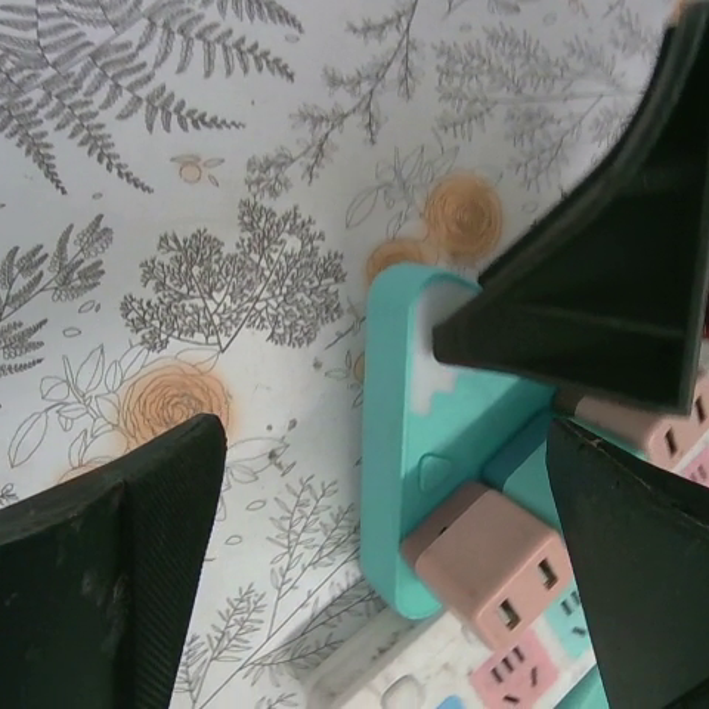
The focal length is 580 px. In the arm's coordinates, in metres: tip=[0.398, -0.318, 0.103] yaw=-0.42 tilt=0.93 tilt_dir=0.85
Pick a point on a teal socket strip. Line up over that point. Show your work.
Teal socket strip: pixel (392, 429)
Spot straight below the gripper: (300, 402)
Offset right in the picture ~ 0.023 m
Offset up in the picture ~ -0.006 m
Picture right, in the arm's axes = (cos(yaw), sin(yaw)) = (cos(-0.42), sin(-0.42)) = (0.913, -0.408)
Picture up, in the arm's axes = (-sin(yaw), cos(yaw)) = (0.408, 0.913)
Move = offset right * picture right + offset up * picture up = 0.023 * (0.913, -0.408) + (-0.006) * (0.408, 0.913) = (0.019, -0.015) m
Goal = tip + move = (0.398, -0.318) + (0.019, -0.015) = (0.417, -0.333) m
Distance to move = sqrt(0.019**2 + (-0.015)**2) = 0.024 m
Lined up before the move (within 0.02 m)? 0.024 >= 0.02, so no
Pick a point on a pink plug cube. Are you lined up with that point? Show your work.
Pink plug cube: pixel (485, 569)
Spot straight below the gripper: (300, 402)
Offset right in the picture ~ 0.043 m
Offset up in the picture ~ -0.049 m
Picture right, in the arm's axes = (cos(yaw), sin(yaw)) = (cos(-0.42), sin(-0.42)) = (0.913, -0.408)
Picture up, in the arm's axes = (-sin(yaw), cos(yaw)) = (0.408, 0.913)
Move = offset right * picture right + offset up * picture up = 0.043 * (0.913, -0.408) + (-0.049) * (0.408, 0.913) = (0.019, -0.062) m
Goal = tip + move = (0.398, -0.318) + (0.019, -0.062) = (0.417, -0.380) m
Distance to move = sqrt(0.019**2 + (-0.062)**2) = 0.065 m
Lined up (within 0.02 m)? 0.065 >= 0.02, so no
